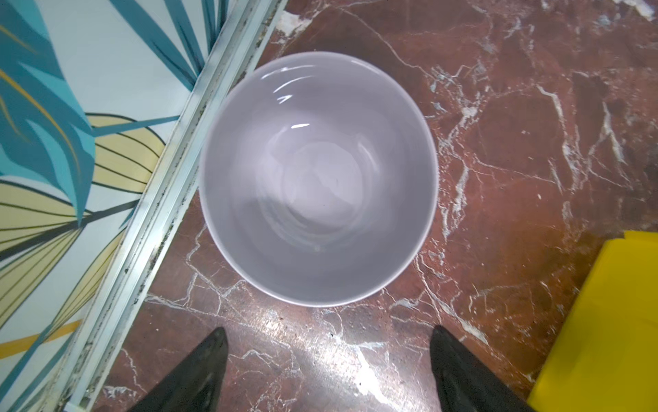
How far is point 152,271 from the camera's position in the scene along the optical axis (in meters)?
0.242

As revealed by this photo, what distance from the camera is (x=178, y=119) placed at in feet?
0.858

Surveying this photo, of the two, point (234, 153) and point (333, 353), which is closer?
point (234, 153)

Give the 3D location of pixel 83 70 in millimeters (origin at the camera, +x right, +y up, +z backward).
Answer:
(-168, 86, -158)

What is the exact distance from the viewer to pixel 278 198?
211 millimetres

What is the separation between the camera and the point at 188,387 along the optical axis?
0.068 m

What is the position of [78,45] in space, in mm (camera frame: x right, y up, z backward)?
(-161, 96, -149)

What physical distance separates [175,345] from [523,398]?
13.53 inches

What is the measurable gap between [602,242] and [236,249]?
0.337m

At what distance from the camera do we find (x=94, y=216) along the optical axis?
0.717 feet

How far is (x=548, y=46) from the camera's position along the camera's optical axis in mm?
217

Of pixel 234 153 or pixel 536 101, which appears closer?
pixel 234 153

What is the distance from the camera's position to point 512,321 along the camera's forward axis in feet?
0.740

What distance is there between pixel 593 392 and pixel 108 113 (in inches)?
17.28

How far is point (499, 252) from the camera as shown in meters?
0.223

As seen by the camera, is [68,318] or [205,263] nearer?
[205,263]

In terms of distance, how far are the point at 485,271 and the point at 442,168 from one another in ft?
0.336

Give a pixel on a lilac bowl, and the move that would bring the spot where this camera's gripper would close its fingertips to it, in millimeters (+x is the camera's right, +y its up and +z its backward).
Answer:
[317,179], offset (-10, 73, -121)

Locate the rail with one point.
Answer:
(160, 214)
